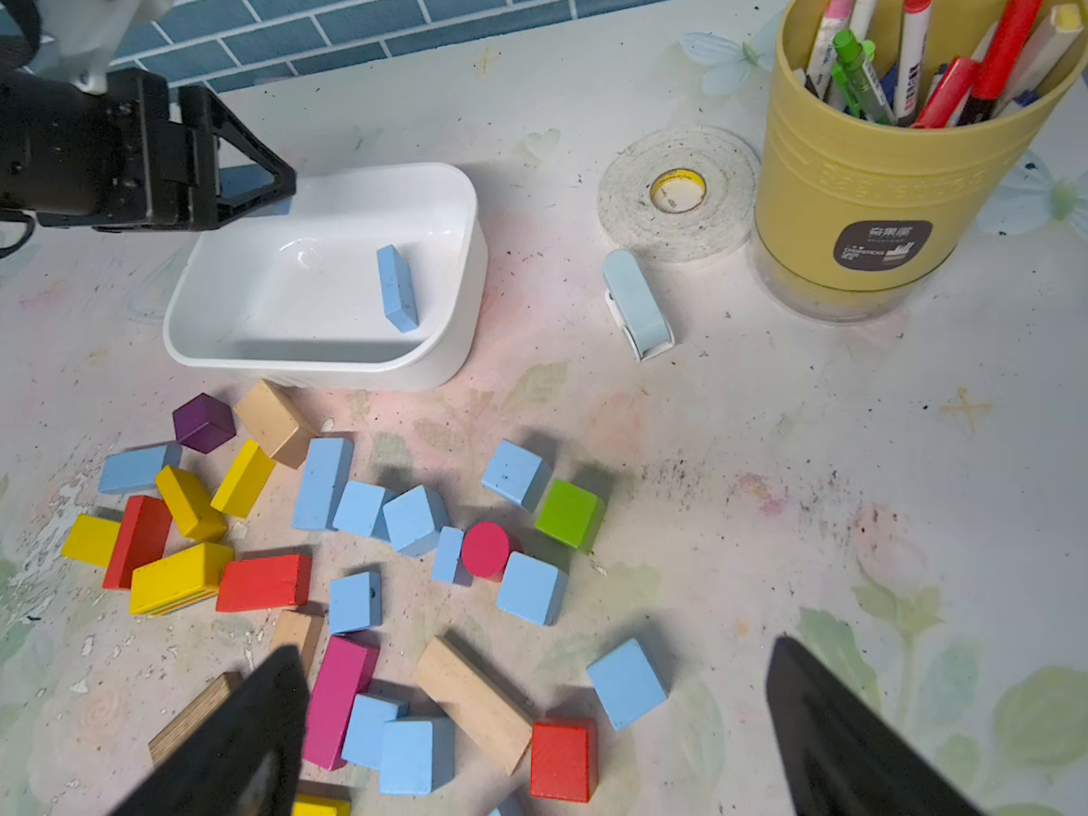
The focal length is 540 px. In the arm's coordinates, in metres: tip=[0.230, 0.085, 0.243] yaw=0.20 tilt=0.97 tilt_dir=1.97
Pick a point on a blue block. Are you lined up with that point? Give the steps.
Blue block: pixel (623, 678)
Where the gripper would land if it went straight down: (635, 661)
Error right in the image ≈ -0.007 m
Error up in the image ≈ -0.008 m
Image right, in the arm's axes = (cos(yaw), sin(yaw)) = (cos(0.20), sin(0.20)) = (0.980, 0.199)
Image up, in the arm's axes = (-sin(yaw), cos(yaw)) = (-0.199, 0.980)
Move = error right × image right + error up × image up = -0.007 × (0.980, 0.199) + (-0.008) × (-0.199, 0.980) = (-0.005, -0.009) m
New position = tip + move = (0.230, 0.085) + (-0.005, -0.009) = (0.225, 0.076) m
Distance to move = √((-0.005)² + (-0.009)²) = 0.010 m
Lined up (within 0.02 m)? 0.010 < 0.02, so yes
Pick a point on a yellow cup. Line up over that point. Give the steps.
Yellow cup: pixel (857, 182)
Where the gripper would land if it went straight down: (635, 661)
Error right in the image ≈ 0.124 m
Error up in the image ≈ 0.182 m
Image right, in the arm's axes = (cos(yaw), sin(yaw)) = (cos(0.20), sin(0.20)) = (0.980, 0.199)
Image up, in the arm's axes = (-sin(yaw), cos(yaw)) = (-0.199, 0.980)
Move = error right × image right + error up × image up = 0.124 × (0.980, 0.199) + 0.182 × (-0.199, 0.980) = (0.085, 0.203) m
New position = tip + move = (0.230, 0.085) + (0.085, 0.203) = (0.315, 0.288) m
Distance to move = √(0.085² + 0.203²) = 0.220 m
Lined up to begin with (within 0.02 m)? 0.220 ≥ 0.02, so no
